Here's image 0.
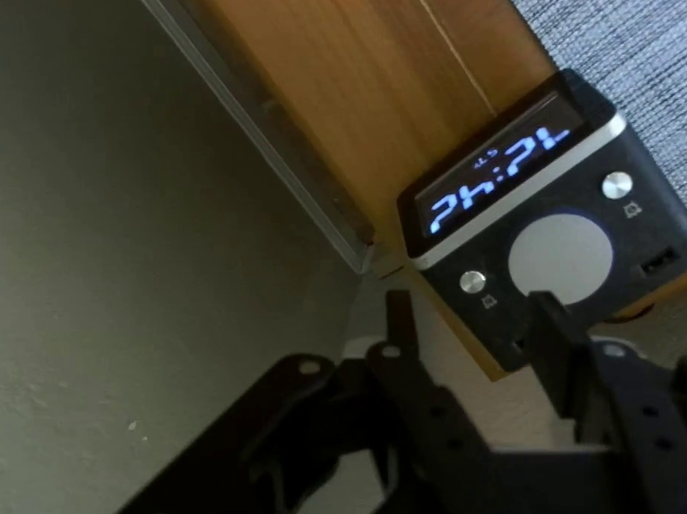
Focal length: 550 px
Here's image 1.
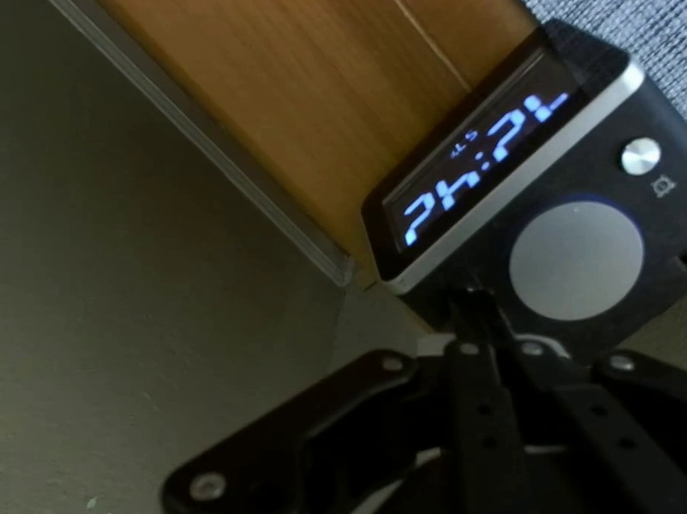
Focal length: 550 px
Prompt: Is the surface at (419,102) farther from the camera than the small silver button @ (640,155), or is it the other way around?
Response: surface at (419,102)

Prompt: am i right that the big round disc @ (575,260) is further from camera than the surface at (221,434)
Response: No.

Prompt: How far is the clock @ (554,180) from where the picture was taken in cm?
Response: 15.6

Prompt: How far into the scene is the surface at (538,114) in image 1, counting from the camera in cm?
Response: 16.6

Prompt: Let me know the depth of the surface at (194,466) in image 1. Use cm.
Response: 9.2

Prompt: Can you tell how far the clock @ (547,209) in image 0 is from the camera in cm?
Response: 20.6

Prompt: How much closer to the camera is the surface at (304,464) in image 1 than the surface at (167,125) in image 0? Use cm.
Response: 54.7

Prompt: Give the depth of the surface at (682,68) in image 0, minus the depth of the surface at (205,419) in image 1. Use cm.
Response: -23.1

